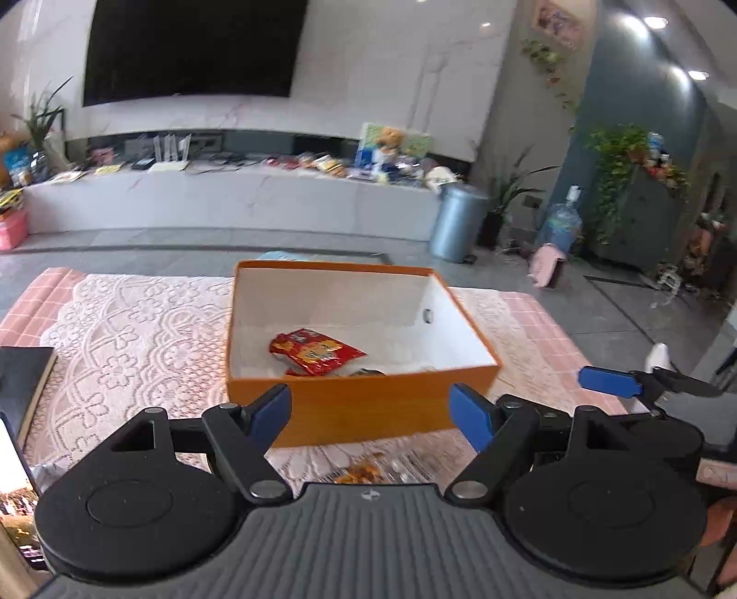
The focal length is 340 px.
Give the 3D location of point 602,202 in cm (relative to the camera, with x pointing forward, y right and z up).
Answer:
(225.5, 190.3, 86.3)

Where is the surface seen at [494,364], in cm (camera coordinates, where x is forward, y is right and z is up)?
(36.7, 13.9, -6.3)

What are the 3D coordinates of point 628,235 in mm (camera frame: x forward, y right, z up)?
(2337, 2249, 638)

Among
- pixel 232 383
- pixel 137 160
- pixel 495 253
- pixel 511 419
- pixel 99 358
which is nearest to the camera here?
pixel 511 419

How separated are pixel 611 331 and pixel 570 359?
142.2cm

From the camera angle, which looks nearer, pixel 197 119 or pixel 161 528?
pixel 161 528

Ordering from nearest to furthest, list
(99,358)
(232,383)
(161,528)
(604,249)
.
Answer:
(161,528) → (232,383) → (99,358) → (604,249)

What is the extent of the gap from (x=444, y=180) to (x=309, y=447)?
1773 millimetres

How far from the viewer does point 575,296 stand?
189.6 cm

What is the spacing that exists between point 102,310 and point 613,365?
1.903 metres

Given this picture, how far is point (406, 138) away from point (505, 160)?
0.758m

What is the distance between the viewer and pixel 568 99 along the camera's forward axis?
183.4 centimetres

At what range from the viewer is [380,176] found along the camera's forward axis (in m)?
1.778

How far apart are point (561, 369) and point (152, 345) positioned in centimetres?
70.0

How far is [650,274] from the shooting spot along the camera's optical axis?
2802 mm

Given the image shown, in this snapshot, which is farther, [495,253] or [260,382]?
[495,253]

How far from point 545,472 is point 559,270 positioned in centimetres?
203.0

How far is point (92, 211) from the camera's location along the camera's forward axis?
134.6cm

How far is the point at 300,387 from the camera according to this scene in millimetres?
300

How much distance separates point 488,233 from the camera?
211.8 cm

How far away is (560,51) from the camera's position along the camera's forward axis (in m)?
1.598

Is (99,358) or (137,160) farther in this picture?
(137,160)

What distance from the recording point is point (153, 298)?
50.8 cm
